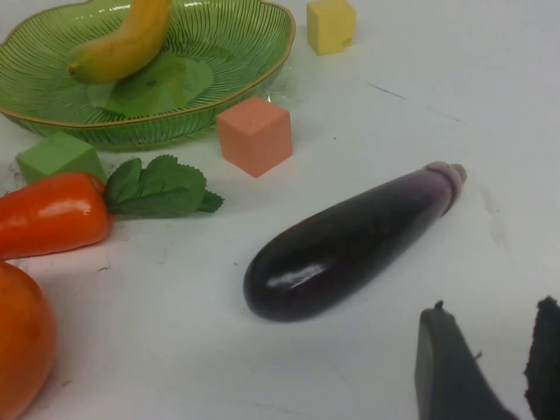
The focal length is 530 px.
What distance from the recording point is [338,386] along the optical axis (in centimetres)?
23.7

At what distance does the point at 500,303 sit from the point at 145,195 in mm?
197

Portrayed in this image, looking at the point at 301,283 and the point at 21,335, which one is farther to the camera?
the point at 301,283

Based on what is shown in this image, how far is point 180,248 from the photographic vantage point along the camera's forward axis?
12.17 inches

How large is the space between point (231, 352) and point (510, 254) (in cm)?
15.9

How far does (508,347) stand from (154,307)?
0.176m

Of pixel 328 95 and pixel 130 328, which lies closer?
pixel 130 328

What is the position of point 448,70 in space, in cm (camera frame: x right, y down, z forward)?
(14.0, -11.6, 44.3)

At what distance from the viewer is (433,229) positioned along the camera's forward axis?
1.005ft

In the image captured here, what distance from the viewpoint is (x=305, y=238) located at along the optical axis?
25.9cm

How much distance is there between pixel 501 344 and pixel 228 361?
129 mm

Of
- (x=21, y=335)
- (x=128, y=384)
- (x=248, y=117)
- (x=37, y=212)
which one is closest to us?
(x=21, y=335)

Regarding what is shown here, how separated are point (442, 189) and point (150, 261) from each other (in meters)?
0.170

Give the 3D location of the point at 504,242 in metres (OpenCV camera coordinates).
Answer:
(0.126, 0.019, 0.296)

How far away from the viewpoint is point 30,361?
8.35 inches

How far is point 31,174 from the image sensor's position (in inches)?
12.88

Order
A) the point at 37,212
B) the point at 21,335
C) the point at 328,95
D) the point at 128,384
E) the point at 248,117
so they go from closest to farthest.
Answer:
1. the point at 21,335
2. the point at 128,384
3. the point at 37,212
4. the point at 248,117
5. the point at 328,95

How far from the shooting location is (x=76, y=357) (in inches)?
10.17

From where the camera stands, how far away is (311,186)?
0.343m

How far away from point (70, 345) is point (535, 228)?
25.9 cm

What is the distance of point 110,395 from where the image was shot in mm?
242

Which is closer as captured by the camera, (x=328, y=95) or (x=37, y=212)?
(x=37, y=212)

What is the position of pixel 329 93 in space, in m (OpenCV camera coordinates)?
(0.040, -0.094, 0.430)
